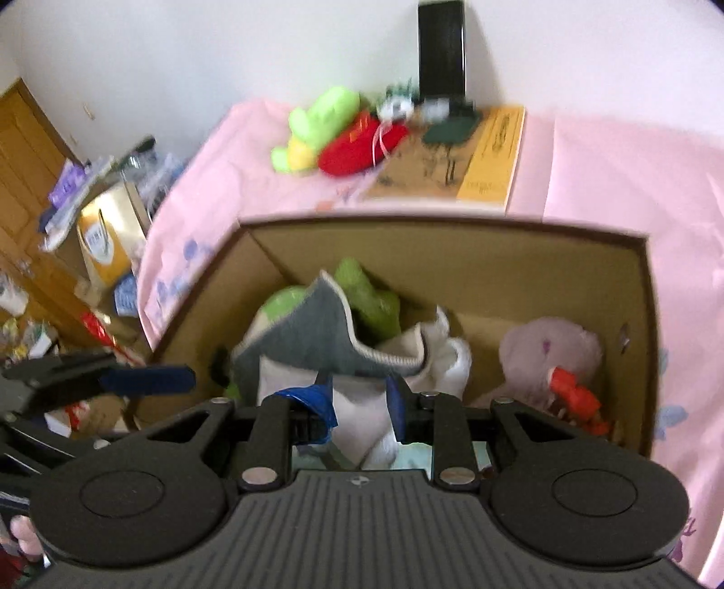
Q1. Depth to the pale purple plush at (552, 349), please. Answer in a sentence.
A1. Measured from the camera, the pale purple plush at (552, 349) is 7 inches away.

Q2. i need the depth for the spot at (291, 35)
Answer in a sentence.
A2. The estimated depth of the spot at (291, 35) from the camera is 19 inches.

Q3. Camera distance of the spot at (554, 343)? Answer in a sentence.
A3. Seen from the camera, the spot at (554, 343) lies at a depth of 7 inches.

